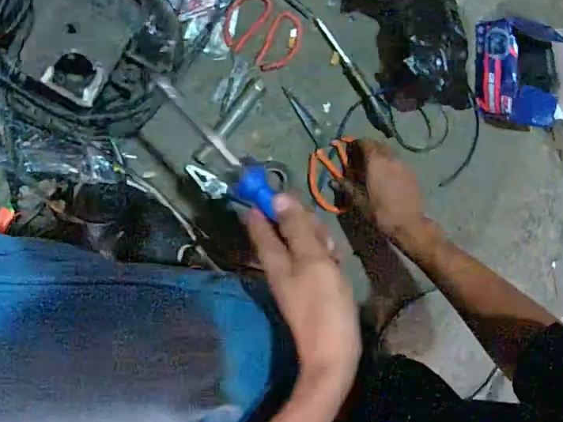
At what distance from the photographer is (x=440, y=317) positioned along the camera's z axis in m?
0.769

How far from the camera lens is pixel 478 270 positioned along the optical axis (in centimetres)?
50.8

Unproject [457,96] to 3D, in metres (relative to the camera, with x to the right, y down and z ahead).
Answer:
(0.274, -0.172, 0.700)

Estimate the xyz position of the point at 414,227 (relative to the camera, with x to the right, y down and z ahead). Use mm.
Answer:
(155, 19, 551)

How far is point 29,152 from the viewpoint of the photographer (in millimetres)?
532

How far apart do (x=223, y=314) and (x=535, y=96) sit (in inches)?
23.75

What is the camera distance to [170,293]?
1.060ft

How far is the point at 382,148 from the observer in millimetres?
627

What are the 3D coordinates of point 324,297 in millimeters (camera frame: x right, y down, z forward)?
(31, 60, 337)

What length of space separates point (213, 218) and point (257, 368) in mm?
277

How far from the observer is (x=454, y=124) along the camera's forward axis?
2.341 ft

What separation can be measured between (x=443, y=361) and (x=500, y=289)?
14.00 inches

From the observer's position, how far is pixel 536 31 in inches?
25.48

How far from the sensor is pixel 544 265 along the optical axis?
2.638 ft

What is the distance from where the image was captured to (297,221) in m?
0.367
